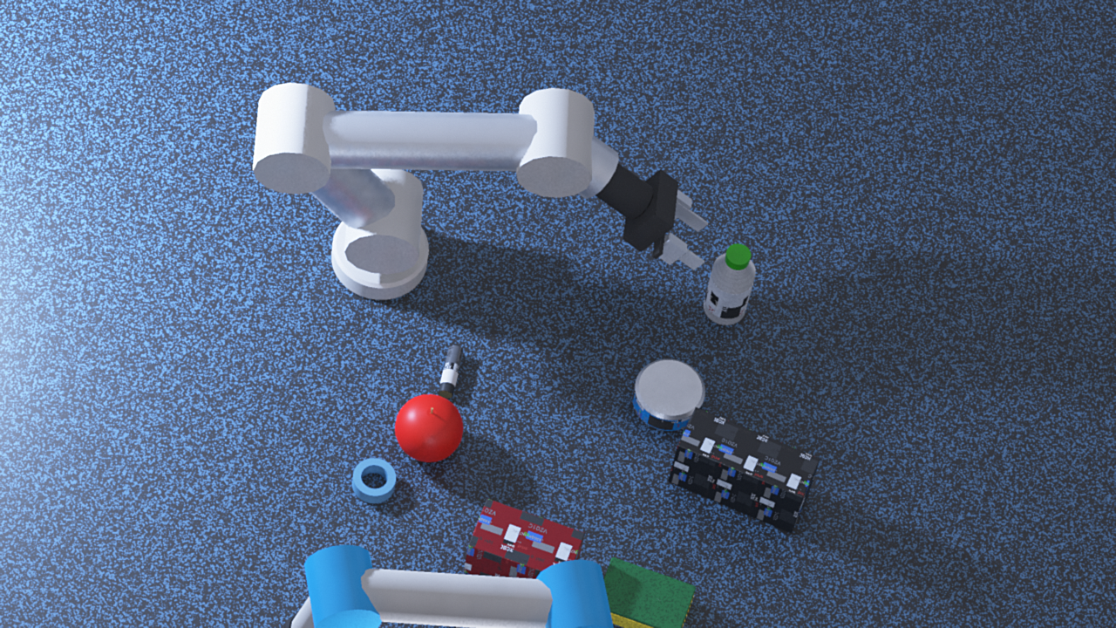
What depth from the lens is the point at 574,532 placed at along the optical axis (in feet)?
15.245

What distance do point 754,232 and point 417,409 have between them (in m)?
0.532

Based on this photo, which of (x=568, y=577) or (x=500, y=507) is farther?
(x=500, y=507)

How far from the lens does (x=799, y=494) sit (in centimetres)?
467.8

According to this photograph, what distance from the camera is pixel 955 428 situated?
15.917ft

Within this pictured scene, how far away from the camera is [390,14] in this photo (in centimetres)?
508.2

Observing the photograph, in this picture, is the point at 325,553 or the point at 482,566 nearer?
the point at 325,553

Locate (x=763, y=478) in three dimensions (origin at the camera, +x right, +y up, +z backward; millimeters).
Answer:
(241, -193, -4684)

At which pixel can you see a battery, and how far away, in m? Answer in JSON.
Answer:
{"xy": [451, 372], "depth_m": 4.799}

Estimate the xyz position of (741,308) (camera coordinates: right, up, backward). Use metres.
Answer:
(0.224, 0.007, -4.870)

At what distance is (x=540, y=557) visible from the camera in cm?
462.5

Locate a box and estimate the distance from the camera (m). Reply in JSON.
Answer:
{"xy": [743, 469], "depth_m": 4.687}

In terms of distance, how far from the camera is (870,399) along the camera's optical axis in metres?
4.860

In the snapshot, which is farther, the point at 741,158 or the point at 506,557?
the point at 741,158

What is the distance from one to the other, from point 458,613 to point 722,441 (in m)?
0.657

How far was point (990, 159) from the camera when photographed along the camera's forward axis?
506.2 cm

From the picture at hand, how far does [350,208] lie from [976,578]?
0.864 metres

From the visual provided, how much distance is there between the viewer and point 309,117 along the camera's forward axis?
15.212 feet

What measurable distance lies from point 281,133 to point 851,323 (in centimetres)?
77.3
